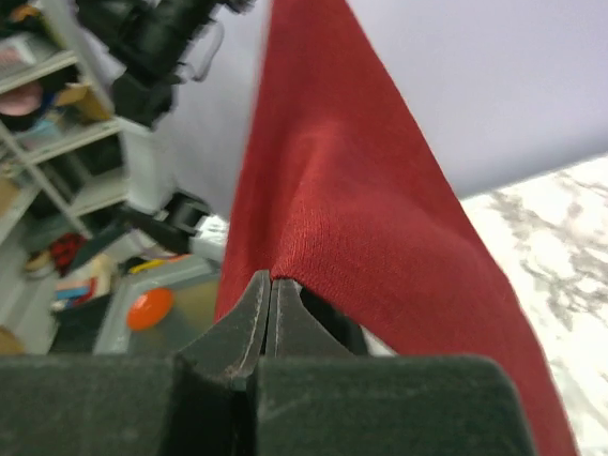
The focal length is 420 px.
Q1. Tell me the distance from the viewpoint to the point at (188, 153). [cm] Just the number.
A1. 83.3

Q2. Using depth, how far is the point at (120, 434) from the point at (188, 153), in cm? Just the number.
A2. 84.8

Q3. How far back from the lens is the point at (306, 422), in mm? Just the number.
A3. 31

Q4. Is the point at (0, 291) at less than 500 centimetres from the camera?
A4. Yes

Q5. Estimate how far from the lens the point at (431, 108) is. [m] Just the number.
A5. 0.834

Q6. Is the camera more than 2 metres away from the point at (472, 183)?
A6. No

